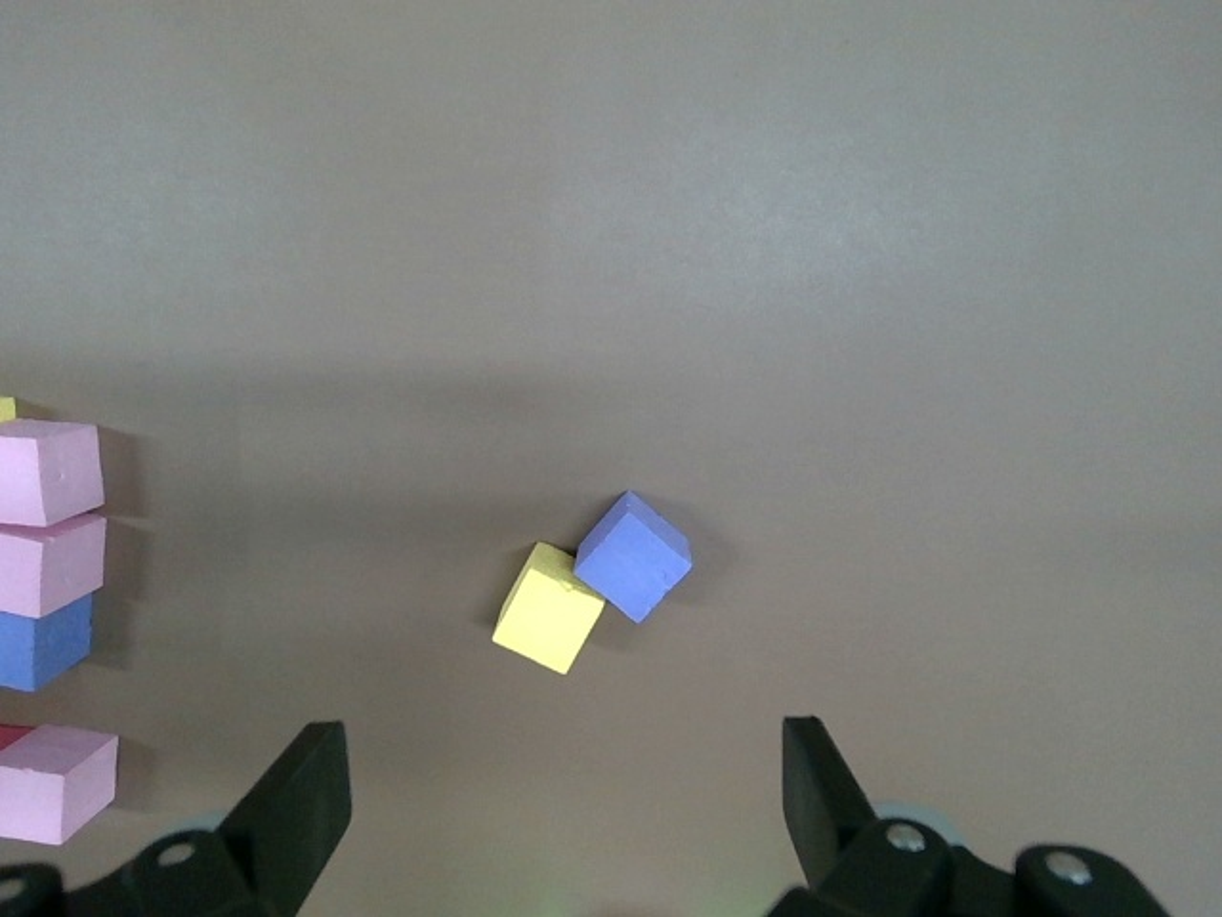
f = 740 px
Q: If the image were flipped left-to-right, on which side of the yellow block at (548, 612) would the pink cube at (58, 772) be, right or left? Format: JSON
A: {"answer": "right"}
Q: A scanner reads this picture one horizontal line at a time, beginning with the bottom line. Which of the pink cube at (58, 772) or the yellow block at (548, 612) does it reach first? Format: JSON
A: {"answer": "the pink cube"}
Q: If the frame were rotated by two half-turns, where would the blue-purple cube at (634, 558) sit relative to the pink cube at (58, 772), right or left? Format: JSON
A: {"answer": "right"}
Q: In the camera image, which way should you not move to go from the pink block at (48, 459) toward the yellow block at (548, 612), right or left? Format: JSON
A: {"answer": "left"}
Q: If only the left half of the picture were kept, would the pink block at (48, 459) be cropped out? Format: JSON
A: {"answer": "no"}
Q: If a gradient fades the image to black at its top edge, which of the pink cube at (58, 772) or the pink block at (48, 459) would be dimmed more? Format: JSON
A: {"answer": "the pink block"}
